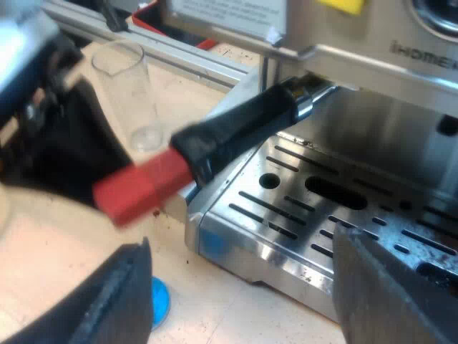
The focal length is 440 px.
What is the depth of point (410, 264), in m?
0.330
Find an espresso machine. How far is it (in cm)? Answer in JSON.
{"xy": [372, 64], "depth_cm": 19.1}
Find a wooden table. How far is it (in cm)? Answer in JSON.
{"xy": [57, 251], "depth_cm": 41.6}
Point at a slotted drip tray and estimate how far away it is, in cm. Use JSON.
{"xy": [322, 215], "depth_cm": 36.3}
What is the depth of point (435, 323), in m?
0.072
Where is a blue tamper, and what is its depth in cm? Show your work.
Pixel: (159, 301)
Opposite edges: (160, 279), (161, 324)
Size in the image = √((161 - 160)² + (324 - 279)²) = 45 px
Physical size ≈ 3.7 cm
Depth = focal length · physical size / size in the image = 440 · 3.7 / 45 = 36.2 cm
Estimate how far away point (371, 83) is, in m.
0.198
